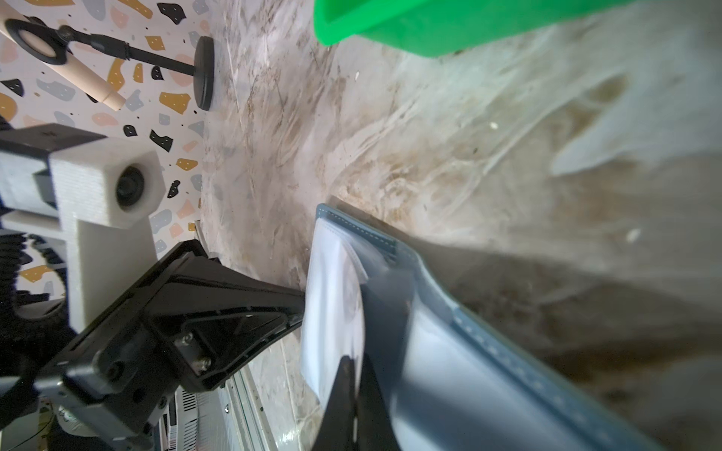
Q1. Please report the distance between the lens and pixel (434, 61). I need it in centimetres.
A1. About 9.0 cm.

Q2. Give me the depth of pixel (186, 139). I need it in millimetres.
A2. About 572 mm.

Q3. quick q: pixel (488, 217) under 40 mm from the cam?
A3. No.

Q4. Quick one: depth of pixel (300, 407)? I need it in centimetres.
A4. About 17.7 cm.

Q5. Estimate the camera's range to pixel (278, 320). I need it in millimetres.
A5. About 144 mm.

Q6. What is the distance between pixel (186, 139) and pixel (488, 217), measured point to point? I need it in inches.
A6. About 26.6 in.

